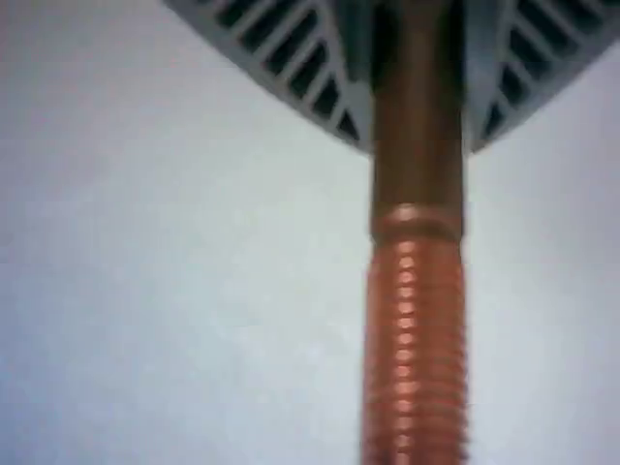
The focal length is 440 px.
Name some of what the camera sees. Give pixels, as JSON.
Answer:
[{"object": "bolt", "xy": [417, 310]}]

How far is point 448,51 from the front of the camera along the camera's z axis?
0.275 feet

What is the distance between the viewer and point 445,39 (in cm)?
8.4
